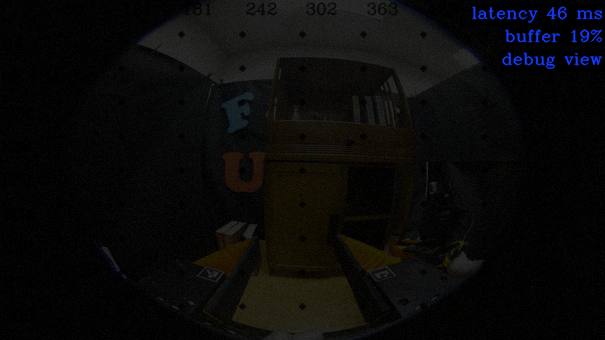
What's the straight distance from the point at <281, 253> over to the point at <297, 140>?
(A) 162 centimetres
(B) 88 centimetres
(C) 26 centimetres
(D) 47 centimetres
(D) 47 centimetres
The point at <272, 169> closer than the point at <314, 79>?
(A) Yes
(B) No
(A) Yes
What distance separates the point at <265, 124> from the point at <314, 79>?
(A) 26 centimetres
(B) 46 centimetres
(B) 46 centimetres
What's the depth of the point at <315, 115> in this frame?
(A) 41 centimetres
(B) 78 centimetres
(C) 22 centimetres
(B) 78 centimetres
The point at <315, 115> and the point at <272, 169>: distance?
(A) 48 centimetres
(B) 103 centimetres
(A) 48 centimetres
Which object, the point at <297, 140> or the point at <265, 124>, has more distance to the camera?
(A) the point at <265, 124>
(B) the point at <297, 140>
(A) the point at <265, 124>
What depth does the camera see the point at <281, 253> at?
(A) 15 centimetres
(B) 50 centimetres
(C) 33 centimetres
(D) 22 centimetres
(B) 50 centimetres
